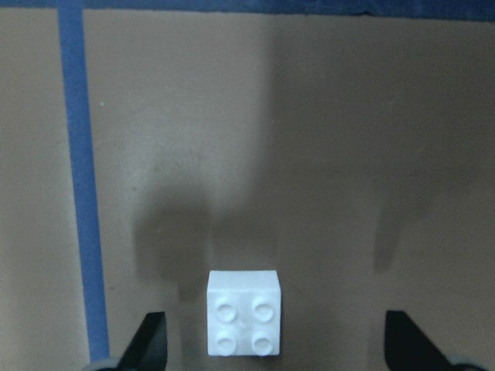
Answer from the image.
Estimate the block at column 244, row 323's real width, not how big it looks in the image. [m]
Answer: Roughly 0.033 metres.
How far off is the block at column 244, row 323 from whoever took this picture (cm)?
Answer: About 16.3 centimetres.
